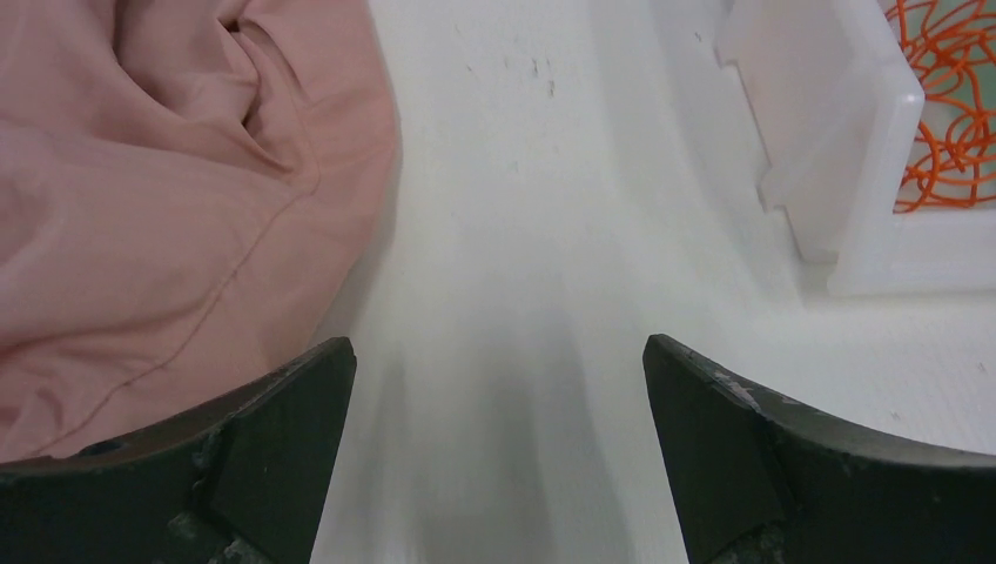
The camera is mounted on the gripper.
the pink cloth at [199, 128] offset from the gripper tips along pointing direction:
3 inches
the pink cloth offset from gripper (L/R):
Left 4 inches
